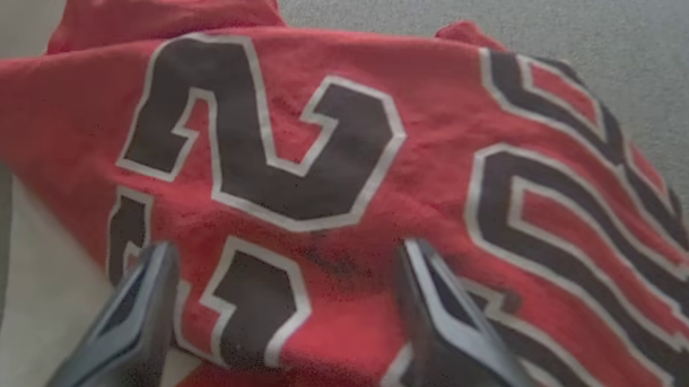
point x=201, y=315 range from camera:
11 centimetres
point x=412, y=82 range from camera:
13 centimetres
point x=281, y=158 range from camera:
12 centimetres
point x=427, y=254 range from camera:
10 centimetres
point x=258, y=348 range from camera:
10 centimetres
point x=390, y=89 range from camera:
13 centimetres
